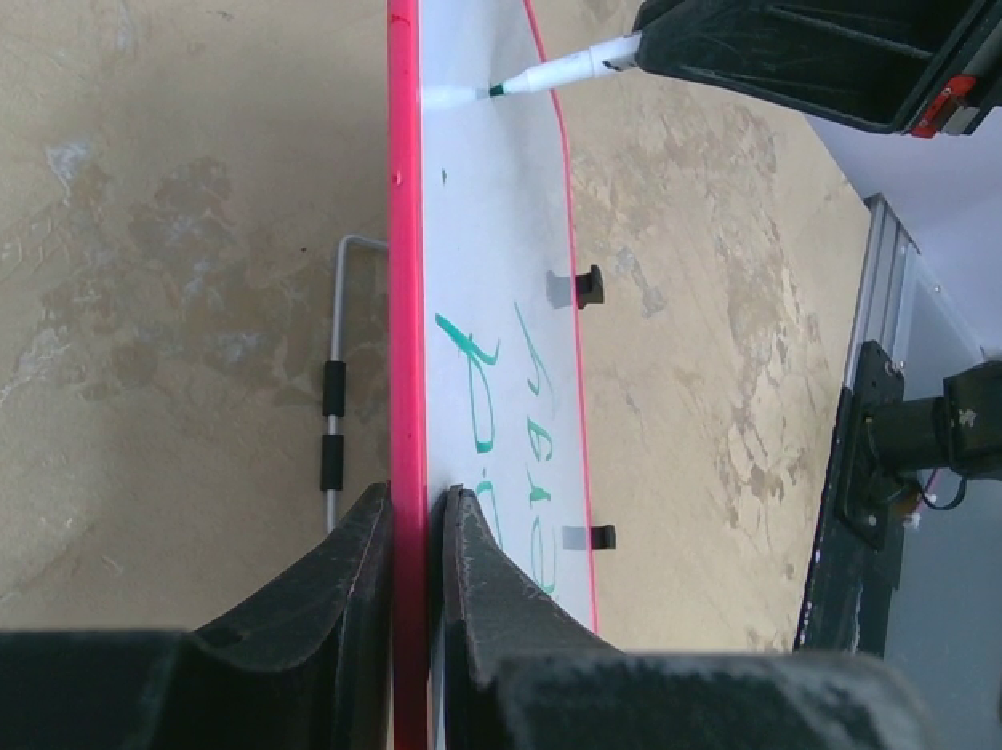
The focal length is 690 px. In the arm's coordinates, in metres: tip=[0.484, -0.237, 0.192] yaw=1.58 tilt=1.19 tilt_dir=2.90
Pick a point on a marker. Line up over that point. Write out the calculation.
Marker: pixel (605, 59)
Going straight down, the gripper lands at: (217, 542)
Gap right in the picture ≈ 0.059 m
Gap up in the picture ≈ 0.141 m
Picture right, in the arm's axes = (cos(yaw), sin(yaw)) = (cos(1.58), sin(1.58)) = (-0.009, 1.000)
Picture up, in the arm's axes = (-sin(yaw), cos(yaw)) = (-1.000, -0.009)
Move = gap right × picture right + gap up × picture up = 0.059 × (-0.009, 1.000) + 0.141 × (-1.000, -0.009) = (-0.142, 0.058) m
Target = tip + move = (0.484, -0.237) + (-0.142, 0.058) = (0.342, -0.179) m
Length of the move = √((-0.142)² + 0.058²) = 0.153 m
Lined up already (within 0.02 m)? 0.153 ≥ 0.02, so no
